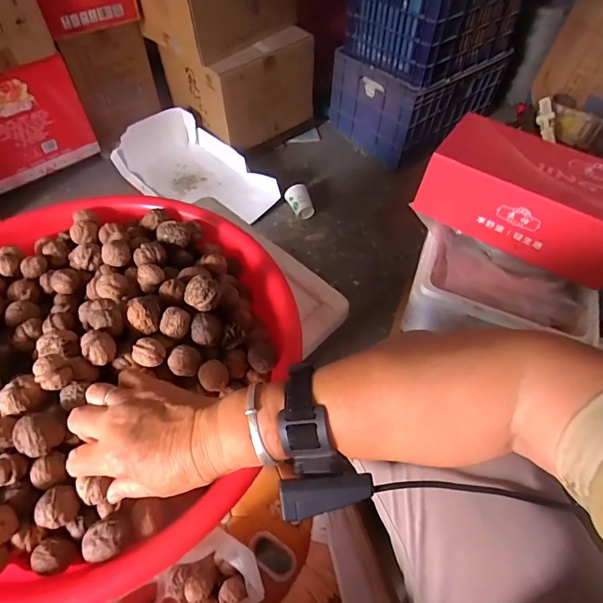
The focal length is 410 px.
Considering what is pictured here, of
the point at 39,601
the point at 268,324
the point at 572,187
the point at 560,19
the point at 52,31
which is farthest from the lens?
the point at 560,19

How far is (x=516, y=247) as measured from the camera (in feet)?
1.873

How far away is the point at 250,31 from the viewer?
3.884ft

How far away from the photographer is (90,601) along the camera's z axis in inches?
12.20

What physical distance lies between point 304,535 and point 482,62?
1.324 meters

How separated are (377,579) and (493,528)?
212 mm

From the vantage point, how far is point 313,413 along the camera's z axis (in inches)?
11.31

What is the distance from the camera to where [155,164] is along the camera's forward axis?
1309mm

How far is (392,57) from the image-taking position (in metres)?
1.151

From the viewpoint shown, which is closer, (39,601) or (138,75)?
(39,601)

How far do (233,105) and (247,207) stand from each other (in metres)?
0.295

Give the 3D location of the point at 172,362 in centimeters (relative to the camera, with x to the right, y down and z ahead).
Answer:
(-13.3, 6.3, 42.5)

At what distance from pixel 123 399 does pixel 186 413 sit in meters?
0.055

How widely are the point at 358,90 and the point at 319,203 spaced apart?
0.389 meters

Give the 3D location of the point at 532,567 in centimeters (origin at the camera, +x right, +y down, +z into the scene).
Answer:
(17.8, 20.5, 31.8)

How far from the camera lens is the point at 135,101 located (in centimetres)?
133.5

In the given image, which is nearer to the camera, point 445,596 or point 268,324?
point 445,596

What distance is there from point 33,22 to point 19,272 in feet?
2.874

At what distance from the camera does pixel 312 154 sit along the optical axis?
4.616ft

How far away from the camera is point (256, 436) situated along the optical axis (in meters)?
0.295

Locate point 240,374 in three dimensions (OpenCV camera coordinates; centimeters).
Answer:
(-6.6, 7.9, 44.8)

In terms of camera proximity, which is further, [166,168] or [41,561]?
[166,168]

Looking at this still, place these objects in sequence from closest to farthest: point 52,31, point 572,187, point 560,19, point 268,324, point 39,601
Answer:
point 39,601 < point 268,324 < point 572,187 < point 52,31 < point 560,19
